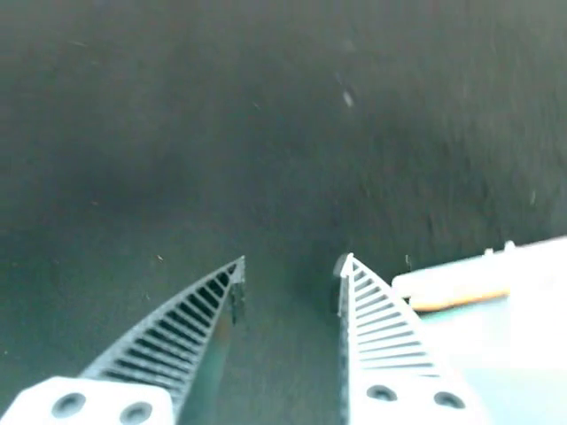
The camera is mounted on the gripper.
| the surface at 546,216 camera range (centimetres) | 25 |
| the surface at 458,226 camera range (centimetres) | 25 |
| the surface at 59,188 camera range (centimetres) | 28 |
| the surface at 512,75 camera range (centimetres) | 26 |
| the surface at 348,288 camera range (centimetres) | 11 |
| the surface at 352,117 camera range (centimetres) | 27 |
